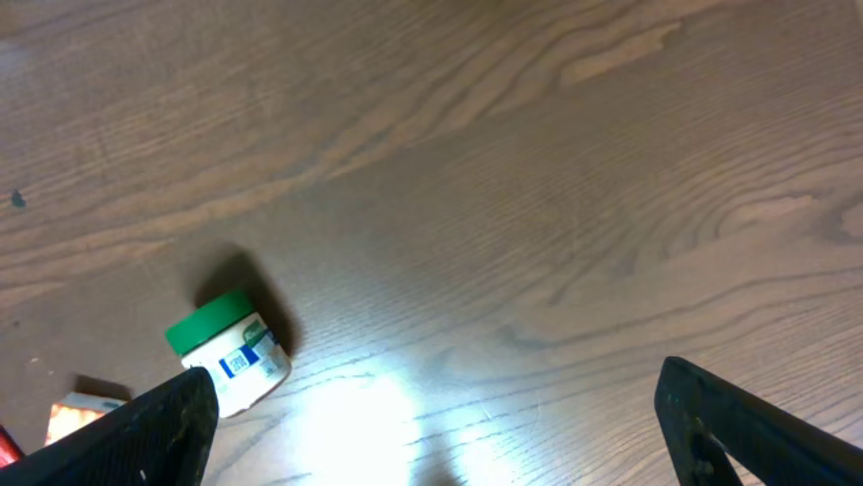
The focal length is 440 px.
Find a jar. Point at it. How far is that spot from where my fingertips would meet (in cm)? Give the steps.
Where the fingertips would meet: pixel (426, 402), depth ≈ 9.5 cm
Jar: pixel (223, 342), depth ≈ 32.2 cm
Forward = object depth - fingertip depth = 32.2 - 9.5 = 22.7 cm
Right of the fingertips ≈ -15.1 cm
Down from the fingertips ≈ 4.0 cm
Distance = sqrt(forward^2 + right^2 + down^2) = sqrt(22.7^2 + (-15.1)^2 + 4.0^2) = 27.6 cm
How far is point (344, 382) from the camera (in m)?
0.398
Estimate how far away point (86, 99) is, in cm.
37.4
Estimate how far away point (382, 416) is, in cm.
40.2
